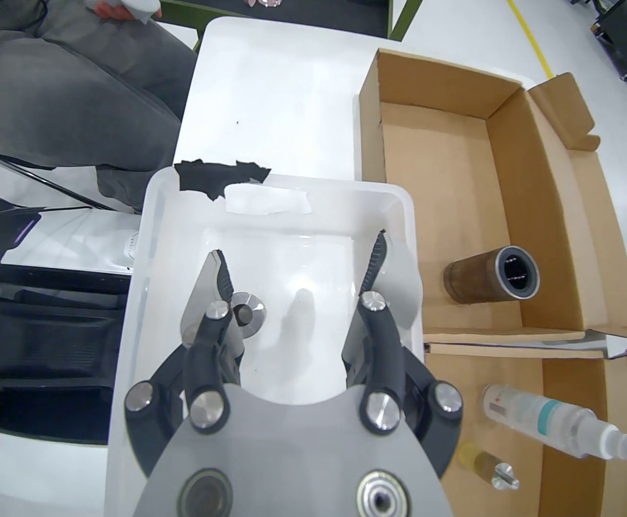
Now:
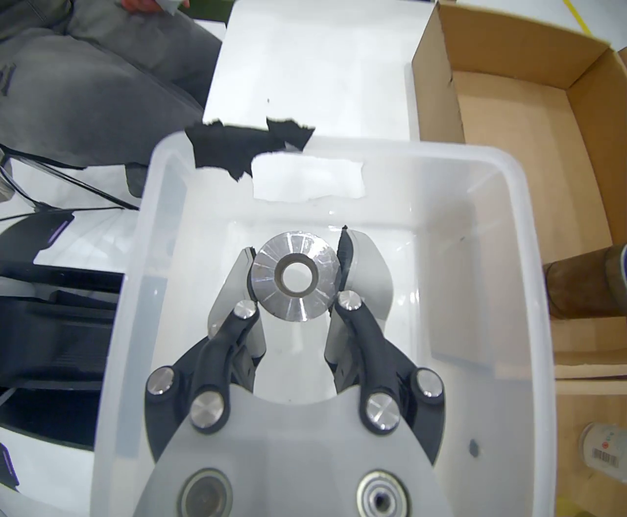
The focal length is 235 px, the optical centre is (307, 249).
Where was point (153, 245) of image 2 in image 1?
[151, 251]
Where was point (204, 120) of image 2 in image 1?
[180, 137]
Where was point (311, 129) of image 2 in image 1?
[269, 169]
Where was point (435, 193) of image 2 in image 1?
[362, 211]
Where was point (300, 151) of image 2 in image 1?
[260, 183]
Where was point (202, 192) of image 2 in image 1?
[183, 206]
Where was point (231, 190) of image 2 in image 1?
[207, 205]
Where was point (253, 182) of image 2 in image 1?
[225, 201]
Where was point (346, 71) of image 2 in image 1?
[304, 99]
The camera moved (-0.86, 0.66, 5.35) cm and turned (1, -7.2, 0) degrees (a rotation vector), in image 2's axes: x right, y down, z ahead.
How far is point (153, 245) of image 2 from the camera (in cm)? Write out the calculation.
In image 1: (151, 251)
Lens distortion: small
With the camera's turn undone = (151, 251) rotated by (-1, 7.2, 0) degrees = (190, 255)
Shift in x = 190 - 153 = 37 px
Pixels from centre = 190 - 307 = -117 px
Depth = (focal length × move right - pixels from centre × move ahead) / shift = (235 × (-0.86) - (-117) × 5.35) / 37 = (-202.1 - (-625.95)) / 37 = 423.85 / 37 = 11.5 cm
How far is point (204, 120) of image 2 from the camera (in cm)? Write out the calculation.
In image 1: (180, 137)
Lens distortion: small
With the camera's turn undone = (180, 137) rotated by (-1, 7.2, 0) degrees = (217, 148)
Shift in y = 148 - 120 = 28 px
Pixels from centre = 148 - 249 = -101 px
Depth = (focal length × move down - pixels from centre × move ahead) / shift = (235 × 0.66 - (-101) × 5.35) / 28 = (155.1 - (-540.35)) / 28 = 695.45 / 28 = 24.8 cm
